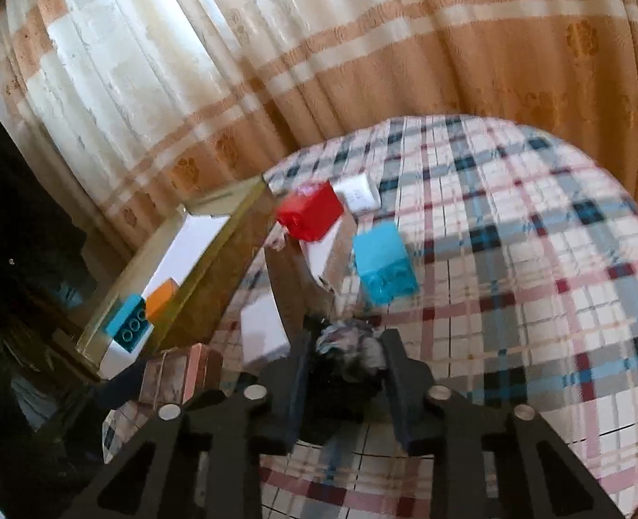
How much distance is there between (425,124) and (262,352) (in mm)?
338

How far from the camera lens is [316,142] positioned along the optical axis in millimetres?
529

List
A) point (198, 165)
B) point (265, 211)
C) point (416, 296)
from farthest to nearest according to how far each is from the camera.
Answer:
point (198, 165), point (265, 211), point (416, 296)

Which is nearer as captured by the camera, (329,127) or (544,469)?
(544,469)

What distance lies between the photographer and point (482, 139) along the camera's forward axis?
252 millimetres

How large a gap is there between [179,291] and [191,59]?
57.5 cm

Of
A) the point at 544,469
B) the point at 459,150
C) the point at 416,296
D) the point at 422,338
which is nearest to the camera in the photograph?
the point at 544,469

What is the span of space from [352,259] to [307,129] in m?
0.380

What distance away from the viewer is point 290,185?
16.09 inches

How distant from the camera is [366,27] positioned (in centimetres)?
33.2

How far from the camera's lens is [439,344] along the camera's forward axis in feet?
0.466

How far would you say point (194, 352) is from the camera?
133 millimetres

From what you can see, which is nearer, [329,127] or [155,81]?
[329,127]

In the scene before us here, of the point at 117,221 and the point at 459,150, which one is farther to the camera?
the point at 117,221

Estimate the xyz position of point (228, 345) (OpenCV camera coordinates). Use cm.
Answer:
(-7.9, 7.3, 23.1)

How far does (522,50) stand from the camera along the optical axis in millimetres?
308

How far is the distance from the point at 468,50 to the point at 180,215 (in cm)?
53.2

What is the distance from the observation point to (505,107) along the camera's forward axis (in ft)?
1.362

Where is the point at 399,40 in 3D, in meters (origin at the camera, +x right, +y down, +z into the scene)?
(0.108, -0.317, 0.316)

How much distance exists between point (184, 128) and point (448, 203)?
27.49 inches

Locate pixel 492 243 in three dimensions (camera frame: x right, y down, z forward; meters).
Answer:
(0.115, -0.011, 0.167)

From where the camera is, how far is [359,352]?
100mm

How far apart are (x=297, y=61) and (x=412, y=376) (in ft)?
1.663
